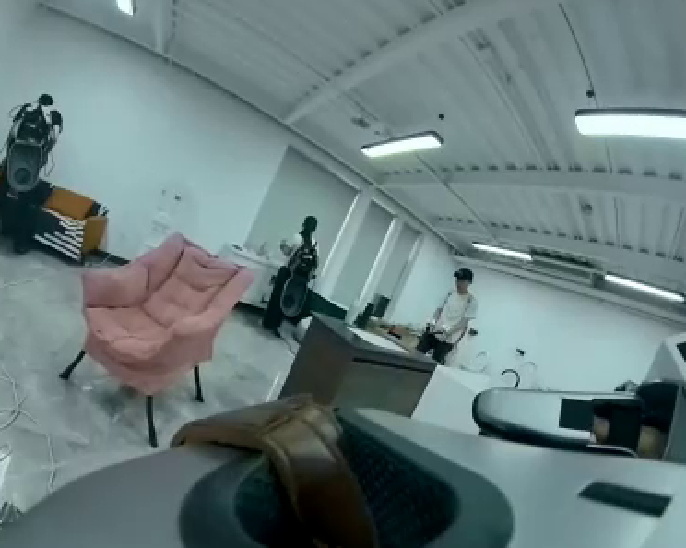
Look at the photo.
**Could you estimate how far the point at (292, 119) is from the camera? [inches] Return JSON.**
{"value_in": 137.5}

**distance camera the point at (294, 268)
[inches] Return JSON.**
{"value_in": 127.3}

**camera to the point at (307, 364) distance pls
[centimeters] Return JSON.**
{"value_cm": 156.7}

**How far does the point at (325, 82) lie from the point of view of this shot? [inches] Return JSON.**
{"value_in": 105.3}

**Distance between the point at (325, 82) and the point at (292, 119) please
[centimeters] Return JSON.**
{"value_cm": 96.3}

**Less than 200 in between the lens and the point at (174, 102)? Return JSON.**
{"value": true}

